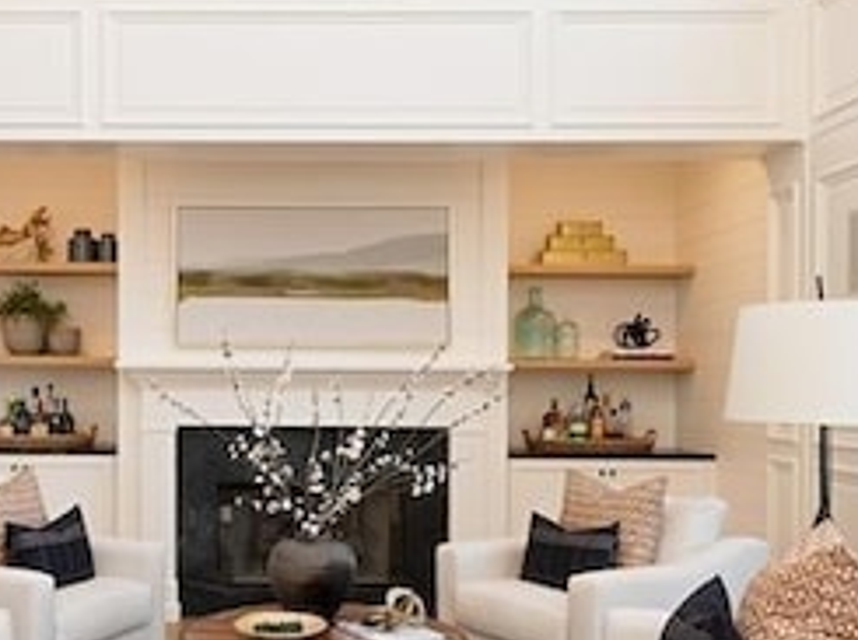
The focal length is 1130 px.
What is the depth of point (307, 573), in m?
3.332
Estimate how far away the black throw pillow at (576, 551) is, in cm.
402.0
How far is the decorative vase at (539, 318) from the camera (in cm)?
601.6
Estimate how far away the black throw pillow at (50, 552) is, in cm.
404.7
